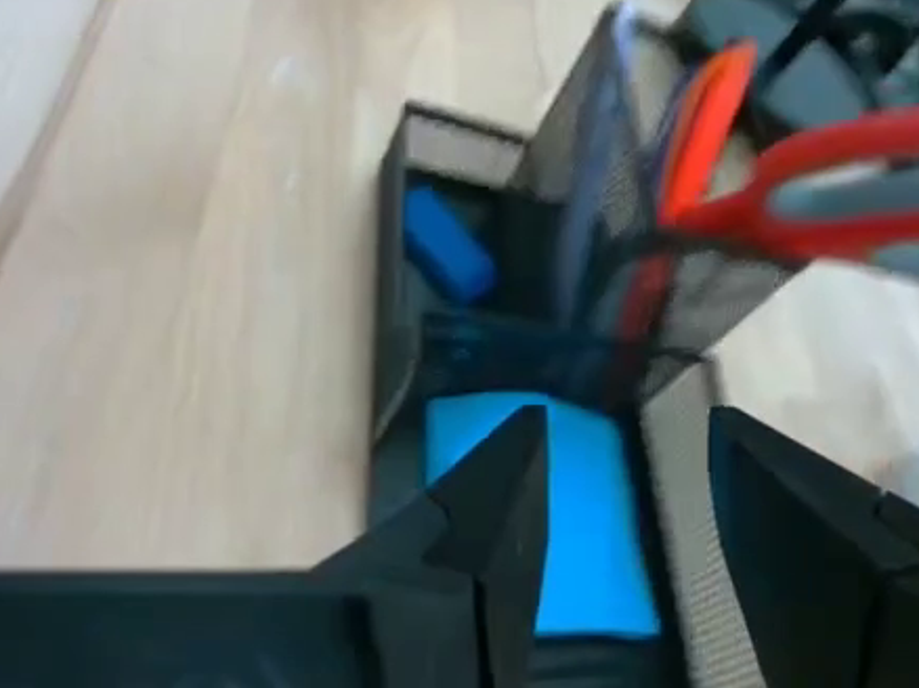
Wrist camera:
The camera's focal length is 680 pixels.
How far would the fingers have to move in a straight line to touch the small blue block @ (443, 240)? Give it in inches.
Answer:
6.6 inches
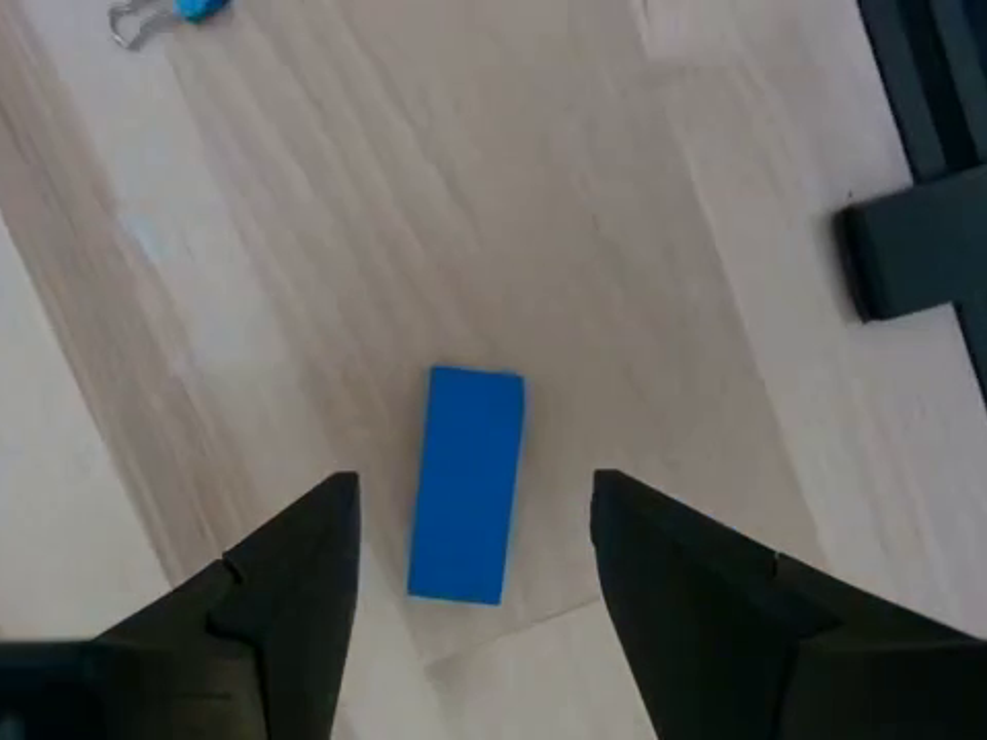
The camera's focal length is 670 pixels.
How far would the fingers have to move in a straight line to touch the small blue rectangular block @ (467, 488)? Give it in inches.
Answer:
1.2 inches
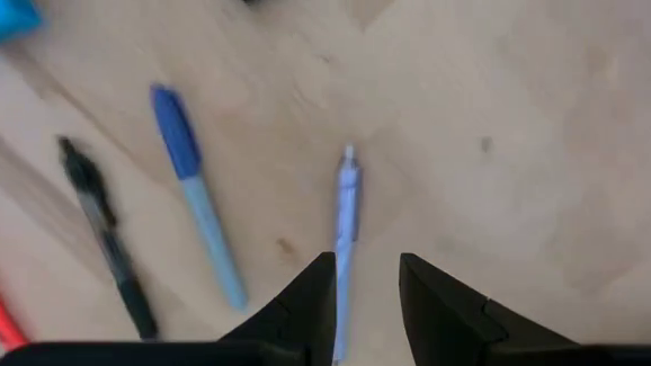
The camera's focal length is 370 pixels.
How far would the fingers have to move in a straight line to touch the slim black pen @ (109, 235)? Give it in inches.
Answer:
7.1 inches
